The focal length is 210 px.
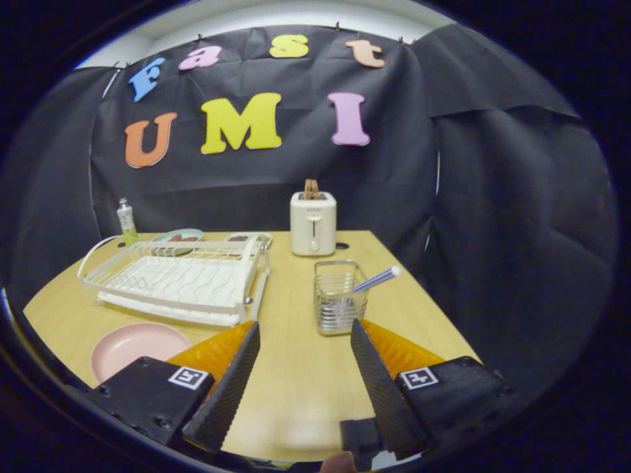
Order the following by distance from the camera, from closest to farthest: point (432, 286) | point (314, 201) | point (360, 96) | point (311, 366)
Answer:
point (311, 366)
point (314, 201)
point (360, 96)
point (432, 286)

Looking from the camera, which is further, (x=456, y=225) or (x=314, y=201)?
(x=456, y=225)

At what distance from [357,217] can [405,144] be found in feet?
1.48

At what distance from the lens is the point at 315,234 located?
0.54m

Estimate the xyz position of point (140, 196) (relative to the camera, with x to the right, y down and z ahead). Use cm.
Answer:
(-78.9, -22.1, 69.9)

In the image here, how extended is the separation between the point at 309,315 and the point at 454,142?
0.93 meters

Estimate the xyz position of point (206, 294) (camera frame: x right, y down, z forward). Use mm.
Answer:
(-219, 134, 373)

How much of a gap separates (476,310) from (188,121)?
144.5cm

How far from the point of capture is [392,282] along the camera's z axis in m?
0.44

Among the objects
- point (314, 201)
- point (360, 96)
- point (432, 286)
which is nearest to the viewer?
point (314, 201)

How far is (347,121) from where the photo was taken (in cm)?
74.0

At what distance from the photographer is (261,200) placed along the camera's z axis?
814 millimetres

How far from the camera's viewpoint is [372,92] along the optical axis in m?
0.69

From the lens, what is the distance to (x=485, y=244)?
23.10 inches

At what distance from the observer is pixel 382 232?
0.94 metres

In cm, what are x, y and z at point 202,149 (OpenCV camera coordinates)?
(-45.1, -40.8, 69.5)

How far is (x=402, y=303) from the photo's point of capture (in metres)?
0.36

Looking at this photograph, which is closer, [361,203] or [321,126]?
[321,126]

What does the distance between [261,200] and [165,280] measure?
0.52m

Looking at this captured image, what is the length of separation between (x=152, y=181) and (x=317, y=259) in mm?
806

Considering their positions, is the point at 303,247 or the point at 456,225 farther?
the point at 456,225

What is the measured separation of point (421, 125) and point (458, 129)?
191mm

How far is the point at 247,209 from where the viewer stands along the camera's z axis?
81.8 centimetres
